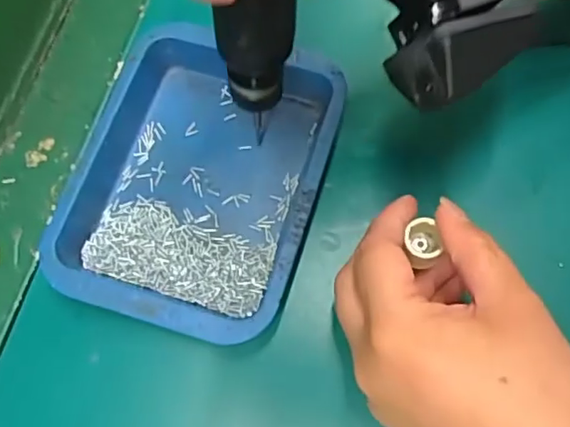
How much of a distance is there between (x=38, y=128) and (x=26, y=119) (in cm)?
1.1

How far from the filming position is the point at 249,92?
251 millimetres

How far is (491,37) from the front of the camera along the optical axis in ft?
0.739

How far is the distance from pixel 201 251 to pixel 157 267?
23mm

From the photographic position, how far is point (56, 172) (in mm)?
316

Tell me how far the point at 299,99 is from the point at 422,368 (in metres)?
0.173

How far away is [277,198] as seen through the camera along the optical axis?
11.93 inches

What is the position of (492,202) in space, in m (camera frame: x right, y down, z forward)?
(0.110, -0.006, 0.303)

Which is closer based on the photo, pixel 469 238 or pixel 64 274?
pixel 469 238

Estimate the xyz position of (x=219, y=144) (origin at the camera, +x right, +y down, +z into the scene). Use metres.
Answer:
(-0.036, -0.038, 0.314)

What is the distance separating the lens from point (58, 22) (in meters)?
0.360

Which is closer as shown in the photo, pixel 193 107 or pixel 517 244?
pixel 517 244

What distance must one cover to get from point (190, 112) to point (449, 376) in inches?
7.88

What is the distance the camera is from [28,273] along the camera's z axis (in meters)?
0.297

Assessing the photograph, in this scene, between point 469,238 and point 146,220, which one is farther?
point 146,220

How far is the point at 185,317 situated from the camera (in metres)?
0.263

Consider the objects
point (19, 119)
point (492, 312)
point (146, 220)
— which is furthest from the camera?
point (19, 119)

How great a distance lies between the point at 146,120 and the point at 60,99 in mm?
56

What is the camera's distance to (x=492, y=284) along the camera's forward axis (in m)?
0.221

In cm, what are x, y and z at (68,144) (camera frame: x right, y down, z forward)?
(-12.1, -3.9, 32.2)

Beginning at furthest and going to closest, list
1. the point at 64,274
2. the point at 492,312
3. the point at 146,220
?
the point at 146,220 > the point at 64,274 > the point at 492,312

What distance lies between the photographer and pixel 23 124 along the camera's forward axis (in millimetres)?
331

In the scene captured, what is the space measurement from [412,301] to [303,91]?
15.3cm
